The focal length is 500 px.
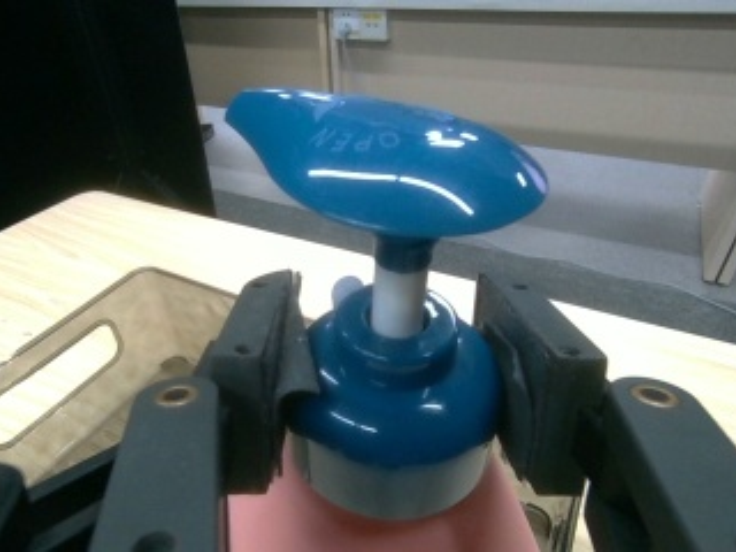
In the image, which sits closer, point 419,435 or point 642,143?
point 419,435

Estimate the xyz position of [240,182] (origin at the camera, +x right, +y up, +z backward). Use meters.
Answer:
(-0.540, 0.394, -2.080)

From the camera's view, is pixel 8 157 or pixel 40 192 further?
pixel 40 192

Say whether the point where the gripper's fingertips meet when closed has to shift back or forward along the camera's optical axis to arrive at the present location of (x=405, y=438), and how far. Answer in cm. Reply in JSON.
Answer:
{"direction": "back", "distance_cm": 4.6}

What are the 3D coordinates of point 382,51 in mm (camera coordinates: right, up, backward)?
(41, 639, -1425)

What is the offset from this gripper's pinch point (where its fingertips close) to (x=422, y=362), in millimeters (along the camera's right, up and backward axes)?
(5, -5, 45)

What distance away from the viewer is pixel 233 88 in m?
1.721

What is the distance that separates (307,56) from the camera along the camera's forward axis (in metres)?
1.533

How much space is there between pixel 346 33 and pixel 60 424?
1.408m

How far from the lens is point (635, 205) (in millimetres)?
1791

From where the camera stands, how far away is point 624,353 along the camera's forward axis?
0.336 m

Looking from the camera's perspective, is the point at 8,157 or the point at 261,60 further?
the point at 261,60

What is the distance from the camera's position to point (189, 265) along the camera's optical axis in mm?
436

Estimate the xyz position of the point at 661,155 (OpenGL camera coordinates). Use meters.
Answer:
(0.732, 0.303, -1.291)

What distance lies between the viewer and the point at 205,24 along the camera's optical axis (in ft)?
5.334

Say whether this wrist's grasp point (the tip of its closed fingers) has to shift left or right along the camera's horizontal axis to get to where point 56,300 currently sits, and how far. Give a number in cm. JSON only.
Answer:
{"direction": "left", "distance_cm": 26.1}

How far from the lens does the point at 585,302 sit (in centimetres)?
139.0

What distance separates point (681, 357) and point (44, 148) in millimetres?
1300

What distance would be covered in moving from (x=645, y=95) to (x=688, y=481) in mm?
1416

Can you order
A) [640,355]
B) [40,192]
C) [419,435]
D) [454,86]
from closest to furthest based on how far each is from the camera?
[419,435], [640,355], [40,192], [454,86]

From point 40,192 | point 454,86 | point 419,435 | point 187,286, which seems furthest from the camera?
point 454,86

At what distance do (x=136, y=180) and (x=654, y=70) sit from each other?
1.351m

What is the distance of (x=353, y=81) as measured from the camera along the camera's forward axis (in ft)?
4.964

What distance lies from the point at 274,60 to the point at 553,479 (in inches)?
67.32

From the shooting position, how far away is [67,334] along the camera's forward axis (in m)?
0.260

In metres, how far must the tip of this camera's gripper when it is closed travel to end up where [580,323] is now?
0.289

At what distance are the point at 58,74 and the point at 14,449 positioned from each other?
1.176 meters
